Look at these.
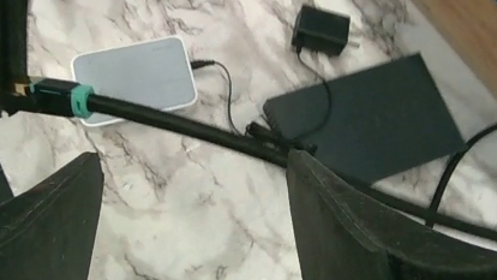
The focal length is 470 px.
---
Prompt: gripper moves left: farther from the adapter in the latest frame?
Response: yes

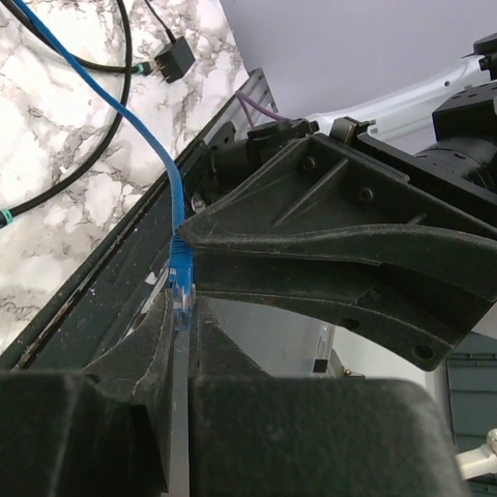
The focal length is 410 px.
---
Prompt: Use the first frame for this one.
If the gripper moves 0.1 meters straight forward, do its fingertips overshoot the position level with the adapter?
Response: no

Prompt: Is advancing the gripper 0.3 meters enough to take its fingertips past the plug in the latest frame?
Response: no

